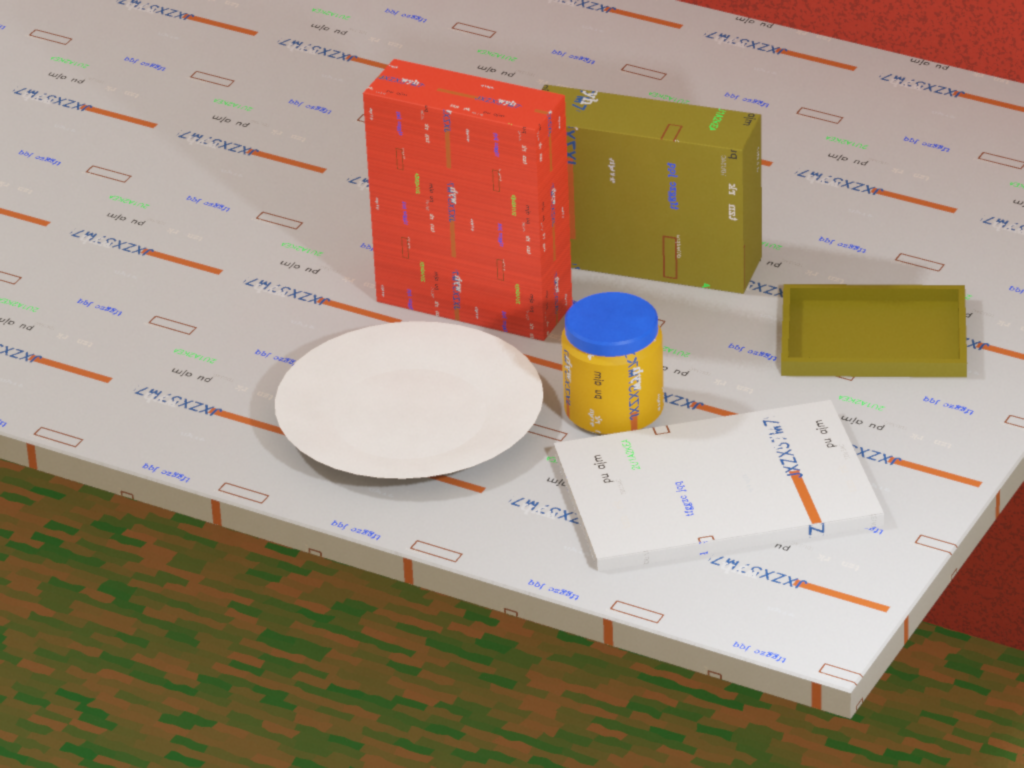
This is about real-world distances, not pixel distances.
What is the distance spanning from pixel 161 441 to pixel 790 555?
1.822ft

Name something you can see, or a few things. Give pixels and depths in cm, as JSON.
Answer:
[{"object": "box", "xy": [469, 198], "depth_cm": 384.8}, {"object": "jar", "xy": [612, 363], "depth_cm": 373.6}]

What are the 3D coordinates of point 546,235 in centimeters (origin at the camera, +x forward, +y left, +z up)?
(385.1, -3.0, 12.8)

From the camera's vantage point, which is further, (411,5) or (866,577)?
(411,5)

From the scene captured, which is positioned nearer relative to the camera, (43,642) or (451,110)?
(451,110)

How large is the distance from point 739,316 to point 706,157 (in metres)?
0.147

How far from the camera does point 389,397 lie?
12.583ft

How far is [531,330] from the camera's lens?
3.900 meters

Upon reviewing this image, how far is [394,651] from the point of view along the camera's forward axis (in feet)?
15.223

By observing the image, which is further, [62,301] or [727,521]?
[62,301]

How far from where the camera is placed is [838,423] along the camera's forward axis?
3766 mm

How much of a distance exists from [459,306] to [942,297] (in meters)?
0.423

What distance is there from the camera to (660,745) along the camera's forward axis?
4.502 m

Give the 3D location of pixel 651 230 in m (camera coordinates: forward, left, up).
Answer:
(3.940, -0.123, 0.135)

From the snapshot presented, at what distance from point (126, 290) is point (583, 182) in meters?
0.421

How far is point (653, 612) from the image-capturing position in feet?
11.772

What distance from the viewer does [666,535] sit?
3649 mm

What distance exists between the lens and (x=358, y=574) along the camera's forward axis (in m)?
4.748
